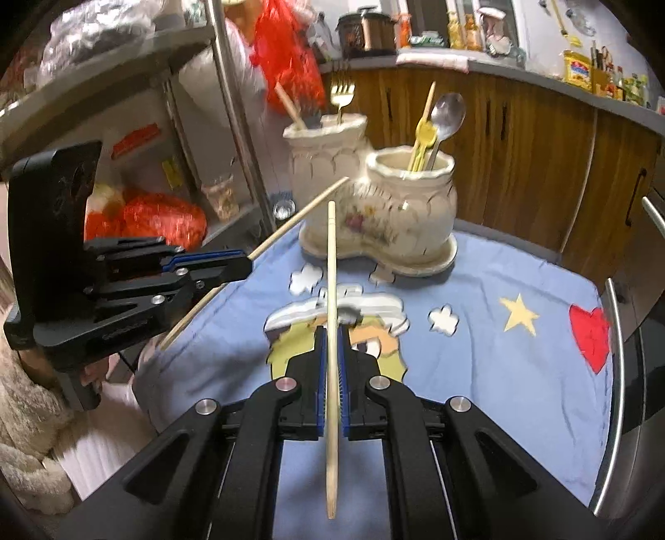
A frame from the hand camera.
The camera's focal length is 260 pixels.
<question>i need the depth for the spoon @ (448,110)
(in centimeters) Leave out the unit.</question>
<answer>19.3</answer>
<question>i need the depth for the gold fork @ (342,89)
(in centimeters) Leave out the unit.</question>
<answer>23.6</answer>
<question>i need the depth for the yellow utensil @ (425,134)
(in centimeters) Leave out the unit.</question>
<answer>21.8</answer>
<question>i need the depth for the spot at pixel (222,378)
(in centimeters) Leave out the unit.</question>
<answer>20.3</answer>
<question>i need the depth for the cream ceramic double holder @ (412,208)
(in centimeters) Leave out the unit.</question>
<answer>20.0</answer>
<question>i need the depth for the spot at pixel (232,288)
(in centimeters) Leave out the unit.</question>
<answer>28.4</answer>
